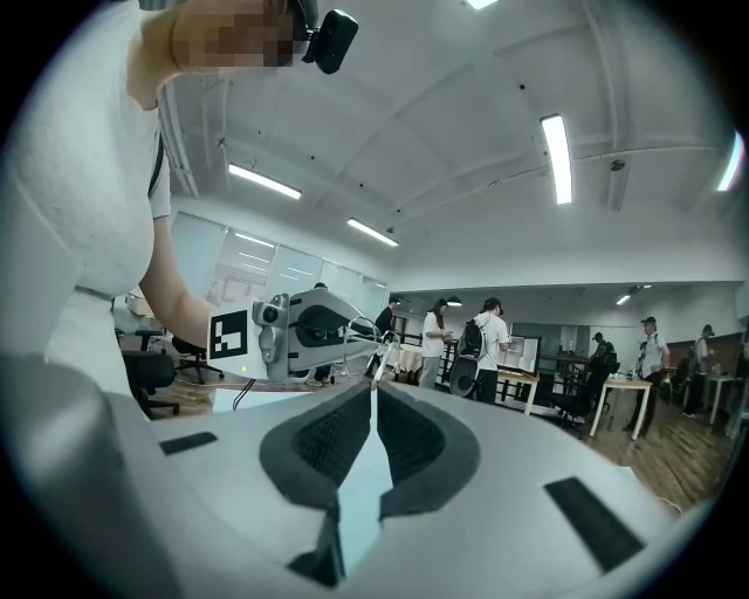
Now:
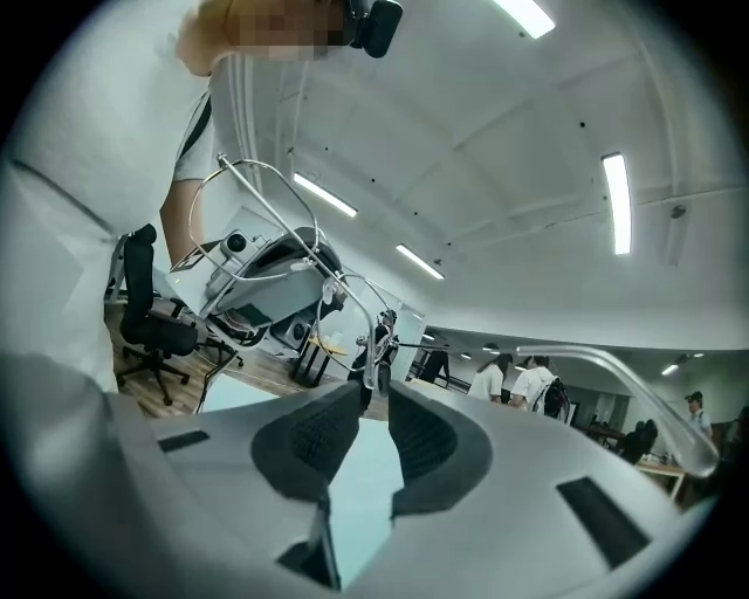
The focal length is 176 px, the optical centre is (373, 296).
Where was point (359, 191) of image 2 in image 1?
[300, 171]
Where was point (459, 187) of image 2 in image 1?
[401, 154]
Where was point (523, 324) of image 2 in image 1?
[479, 276]
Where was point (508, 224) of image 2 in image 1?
[453, 184]
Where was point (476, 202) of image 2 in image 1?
[420, 168]
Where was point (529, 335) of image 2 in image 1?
[489, 284]
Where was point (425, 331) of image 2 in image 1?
[390, 298]
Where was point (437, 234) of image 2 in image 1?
[385, 203]
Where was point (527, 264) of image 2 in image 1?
[475, 221]
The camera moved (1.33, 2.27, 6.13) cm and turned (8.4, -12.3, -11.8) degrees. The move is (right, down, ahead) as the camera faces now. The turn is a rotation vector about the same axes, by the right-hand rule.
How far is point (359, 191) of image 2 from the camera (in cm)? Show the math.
In image 1: (300, 171)
Lens distortion: too large to triangulate
Depth ≈ 344.1 cm
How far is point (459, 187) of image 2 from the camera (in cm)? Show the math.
In image 1: (401, 154)
Lens distortion: too large to triangulate
Depth ≈ 243.7 cm
